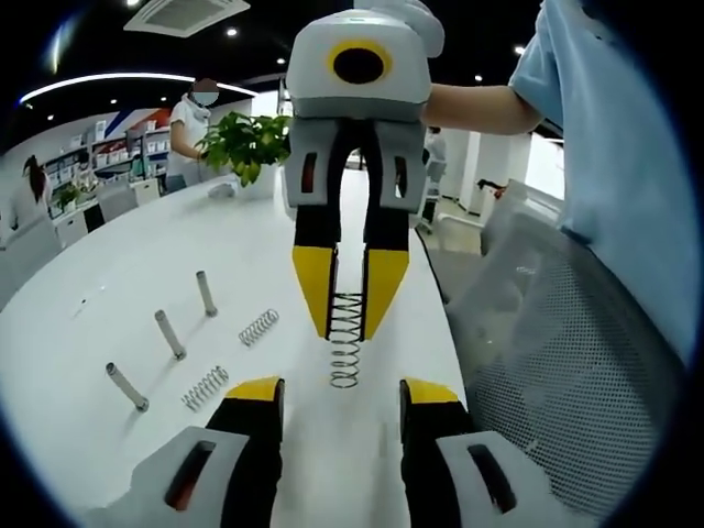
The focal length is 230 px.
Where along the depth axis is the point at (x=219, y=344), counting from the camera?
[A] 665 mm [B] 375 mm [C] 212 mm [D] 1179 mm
C
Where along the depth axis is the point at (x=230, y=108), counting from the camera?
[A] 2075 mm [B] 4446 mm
B
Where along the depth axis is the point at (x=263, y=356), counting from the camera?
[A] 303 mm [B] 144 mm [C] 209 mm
C
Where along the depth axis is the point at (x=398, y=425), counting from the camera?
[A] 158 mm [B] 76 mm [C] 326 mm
A
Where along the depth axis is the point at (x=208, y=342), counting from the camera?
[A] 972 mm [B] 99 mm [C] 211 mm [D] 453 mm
C
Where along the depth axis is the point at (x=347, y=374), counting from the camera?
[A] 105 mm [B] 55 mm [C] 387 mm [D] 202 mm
D
